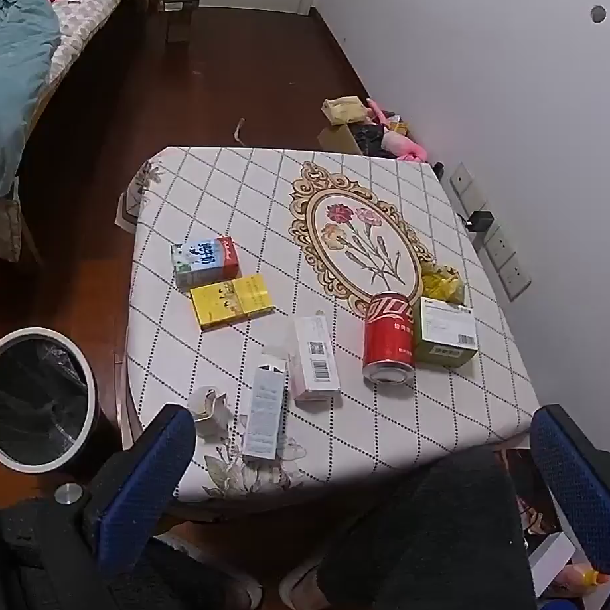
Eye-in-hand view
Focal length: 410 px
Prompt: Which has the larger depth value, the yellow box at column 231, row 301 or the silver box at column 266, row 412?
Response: yellow box

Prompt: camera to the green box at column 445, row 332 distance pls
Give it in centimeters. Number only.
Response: 52.8

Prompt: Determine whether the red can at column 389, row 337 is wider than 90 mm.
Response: no

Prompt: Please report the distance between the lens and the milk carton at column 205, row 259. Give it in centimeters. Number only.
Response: 50.7

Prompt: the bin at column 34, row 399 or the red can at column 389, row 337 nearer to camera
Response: red can

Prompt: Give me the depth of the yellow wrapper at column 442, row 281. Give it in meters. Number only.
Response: 0.579

